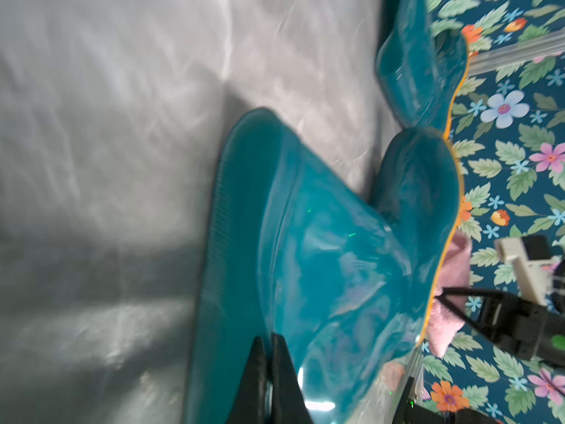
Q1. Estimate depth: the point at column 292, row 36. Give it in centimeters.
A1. 15.0 centimeters from the camera.

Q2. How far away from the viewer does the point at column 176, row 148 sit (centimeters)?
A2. It's about 9.0 centimeters away.

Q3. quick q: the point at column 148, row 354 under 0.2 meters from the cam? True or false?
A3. true

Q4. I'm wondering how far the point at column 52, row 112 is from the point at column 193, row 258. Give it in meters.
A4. Just about 0.062 meters.

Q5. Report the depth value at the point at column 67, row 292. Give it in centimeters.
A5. I'd say 6.6 centimeters.

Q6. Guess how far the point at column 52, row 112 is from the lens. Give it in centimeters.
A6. Close to 6.3 centimeters.

